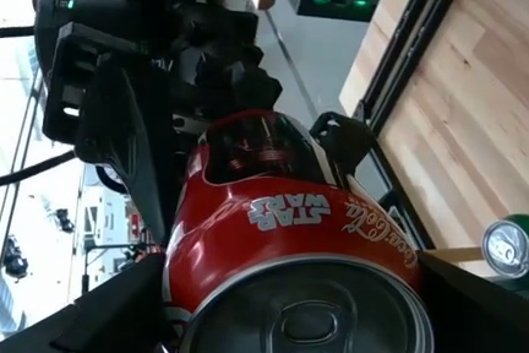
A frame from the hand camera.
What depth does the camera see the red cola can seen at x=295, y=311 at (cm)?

8.4 cm

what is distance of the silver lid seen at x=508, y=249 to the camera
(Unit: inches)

14.4 in

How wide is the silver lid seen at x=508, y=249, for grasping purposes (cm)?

5.4 cm

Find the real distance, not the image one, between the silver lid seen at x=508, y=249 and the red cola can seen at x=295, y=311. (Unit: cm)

36.3 cm

